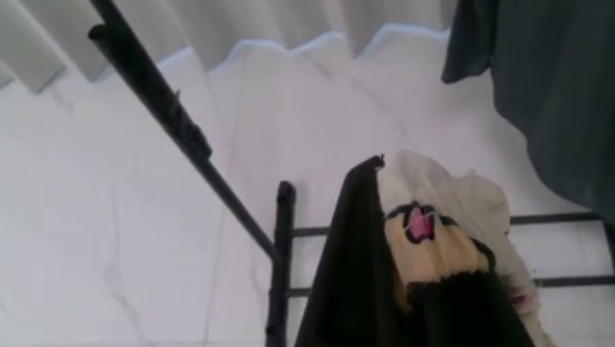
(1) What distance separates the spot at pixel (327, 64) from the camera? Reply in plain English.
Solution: Approximately 4.9 ft.
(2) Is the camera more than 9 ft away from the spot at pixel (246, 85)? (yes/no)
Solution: No
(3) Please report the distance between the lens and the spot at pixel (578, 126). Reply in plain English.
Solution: Approximately 2.3 ft.
